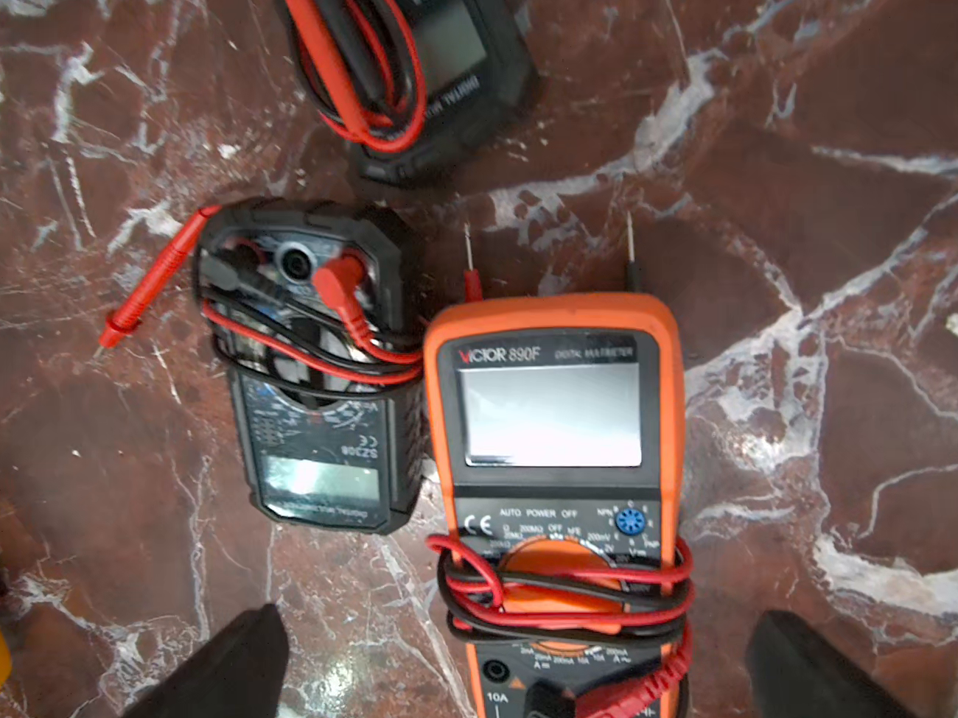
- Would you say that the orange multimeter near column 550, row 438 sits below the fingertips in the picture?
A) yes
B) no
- B)
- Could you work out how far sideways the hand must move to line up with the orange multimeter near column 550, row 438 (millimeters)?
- Right 11 mm
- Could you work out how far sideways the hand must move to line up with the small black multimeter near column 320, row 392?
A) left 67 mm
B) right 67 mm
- A)
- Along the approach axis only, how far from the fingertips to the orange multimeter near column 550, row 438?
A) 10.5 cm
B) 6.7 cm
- B)
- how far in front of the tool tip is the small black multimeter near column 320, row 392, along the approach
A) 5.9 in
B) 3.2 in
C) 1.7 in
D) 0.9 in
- B)
